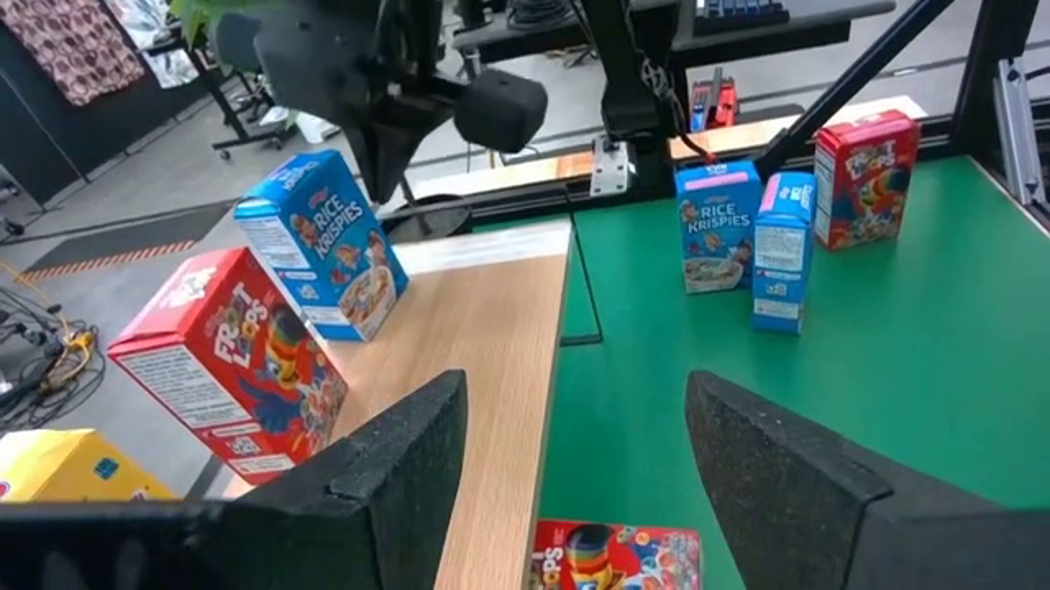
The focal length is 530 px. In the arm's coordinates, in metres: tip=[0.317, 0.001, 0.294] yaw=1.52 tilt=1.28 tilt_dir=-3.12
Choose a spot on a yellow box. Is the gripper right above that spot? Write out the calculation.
Yellow box: pixel (63, 466)
Going straight down, the gripper lands: below the picture
Gap right in the picture ≈ -0.191 m
Gap up in the picture ≈ 0.038 m
Picture right, in the arm's axes = (cos(yaw), sin(yaw)) = (cos(1.52), sin(1.52)) = (0.051, 0.999)
Picture up, in the arm's axes = (-sin(yaw), cos(yaw)) = (-0.999, 0.051)
Move = gap right * picture right + gap up * picture up = -0.191 * (0.051, 0.999) + 0.038 * (-0.999, 0.051) = (-0.048, -0.189) m
New position = tip + move = (0.317, 0.001) + (-0.048, -0.189) = (0.269, -0.188) m
Distance to move = sqrt((-0.048)^2 + (-0.189)^2) = 0.195 m
Lined up (within 0.02 m)? 0.195 >= 0.02, so no
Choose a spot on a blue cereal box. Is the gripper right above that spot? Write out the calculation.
Blue cereal box: pixel (304, 215)
Going straight down, the gripper lands: below the picture
Gap right in the picture ≈ -0.169 m
Gap up in the picture ≈ 0.227 m
Picture right, in the arm's axes = (cos(yaw), sin(yaw)) = (cos(1.52), sin(1.52)) = (0.051, 0.999)
Picture up, in the arm's axes = (-sin(yaw), cos(yaw)) = (-0.999, 0.051)
Move = gap right * picture right + gap up * picture up = -0.169 * (0.051, 0.999) + 0.227 * (-0.999, 0.051) = (-0.235, -0.157) m
New position = tip + move = (0.317, 0.001) + (-0.235, -0.157) = (0.082, -0.156) m
Distance to move = sqrt((-0.235)^2 + (-0.157)^2) = 0.283 m
Lined up (within 0.02 m)? 0.283 >= 0.02, so no
